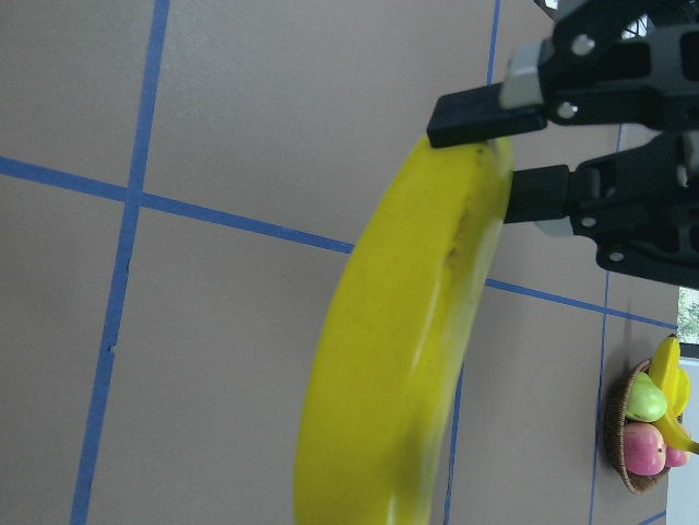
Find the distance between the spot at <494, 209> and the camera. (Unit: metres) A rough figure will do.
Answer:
0.17
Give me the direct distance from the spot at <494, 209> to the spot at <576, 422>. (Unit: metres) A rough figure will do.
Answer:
0.75
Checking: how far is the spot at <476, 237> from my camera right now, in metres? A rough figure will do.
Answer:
0.16
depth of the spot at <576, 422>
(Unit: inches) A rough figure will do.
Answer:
31
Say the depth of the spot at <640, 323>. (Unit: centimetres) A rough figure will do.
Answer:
97
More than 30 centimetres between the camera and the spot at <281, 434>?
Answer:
Yep.
